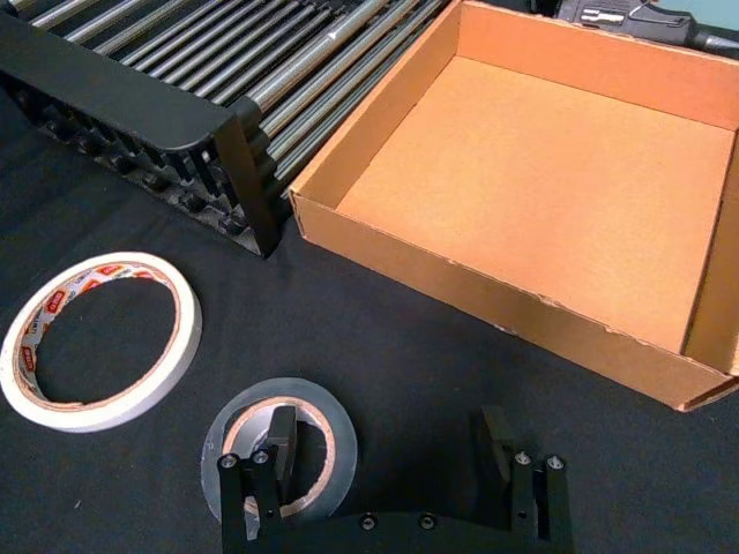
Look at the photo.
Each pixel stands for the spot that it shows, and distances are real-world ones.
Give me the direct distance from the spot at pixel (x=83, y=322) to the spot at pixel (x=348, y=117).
181 mm
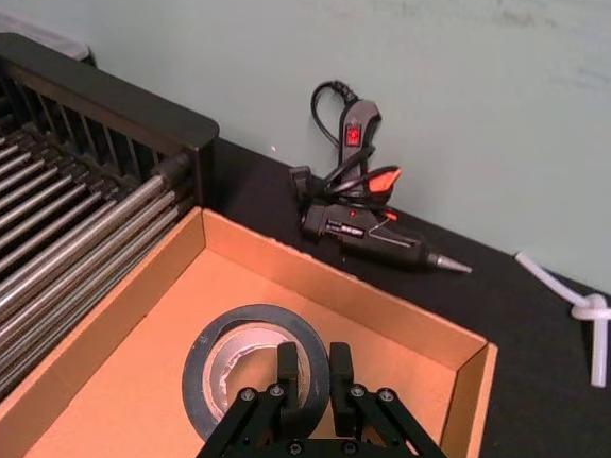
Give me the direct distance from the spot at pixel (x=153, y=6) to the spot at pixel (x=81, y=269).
234 mm
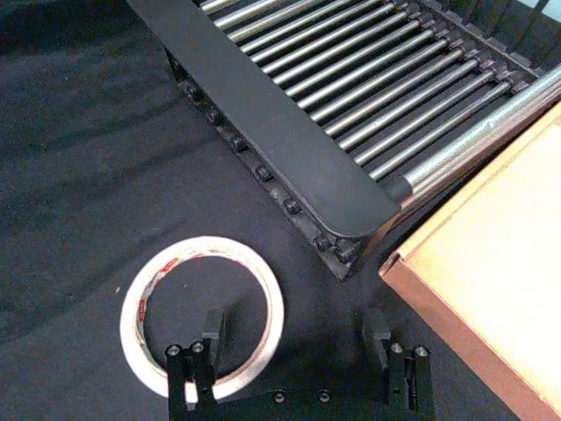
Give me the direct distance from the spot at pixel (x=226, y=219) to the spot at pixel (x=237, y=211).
9 mm
